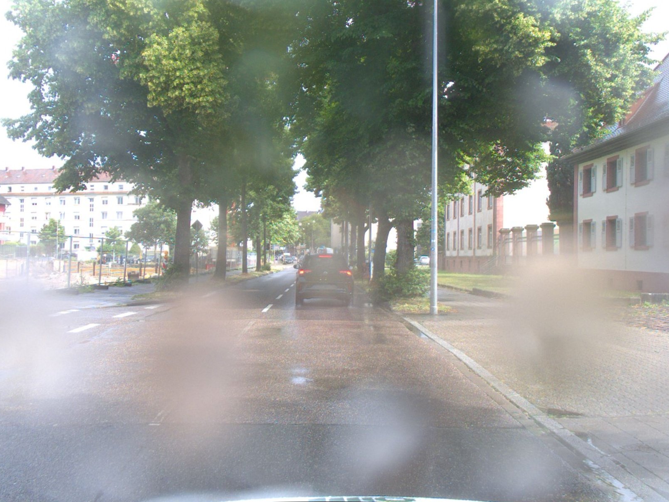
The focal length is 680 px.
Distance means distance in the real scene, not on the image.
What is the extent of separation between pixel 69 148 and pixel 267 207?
126 ft

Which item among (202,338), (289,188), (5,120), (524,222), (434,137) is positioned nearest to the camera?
(202,338)

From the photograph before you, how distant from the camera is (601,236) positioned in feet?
120

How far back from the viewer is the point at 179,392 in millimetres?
7125

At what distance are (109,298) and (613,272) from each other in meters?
25.3

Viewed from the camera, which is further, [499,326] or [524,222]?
[524,222]

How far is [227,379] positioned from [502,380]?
3.25m

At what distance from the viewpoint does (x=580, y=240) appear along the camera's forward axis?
39.3 meters

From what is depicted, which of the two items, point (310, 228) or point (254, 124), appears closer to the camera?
point (310, 228)

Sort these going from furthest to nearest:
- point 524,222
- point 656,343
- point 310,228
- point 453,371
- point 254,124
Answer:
point 524,222, point 254,124, point 310,228, point 656,343, point 453,371

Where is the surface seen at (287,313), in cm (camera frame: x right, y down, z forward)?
(-135, 174, 1957)

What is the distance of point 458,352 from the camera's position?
10.1 meters

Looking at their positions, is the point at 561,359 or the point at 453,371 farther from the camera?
the point at 561,359

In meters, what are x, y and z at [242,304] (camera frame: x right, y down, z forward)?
(-2.75, 1.53, 20.07)

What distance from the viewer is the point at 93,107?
894 inches

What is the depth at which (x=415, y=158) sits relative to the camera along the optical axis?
21.6m

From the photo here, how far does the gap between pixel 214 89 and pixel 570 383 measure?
49.5 feet

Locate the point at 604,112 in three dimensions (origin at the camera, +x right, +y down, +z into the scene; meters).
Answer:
(8.31, -4.06, 20.86)

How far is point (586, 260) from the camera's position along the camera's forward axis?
127 ft

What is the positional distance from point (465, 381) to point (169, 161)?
21.3m

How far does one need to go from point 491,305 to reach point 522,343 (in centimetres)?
839

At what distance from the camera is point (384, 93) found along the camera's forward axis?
20.9 metres

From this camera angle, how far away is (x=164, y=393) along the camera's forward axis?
7.18 metres
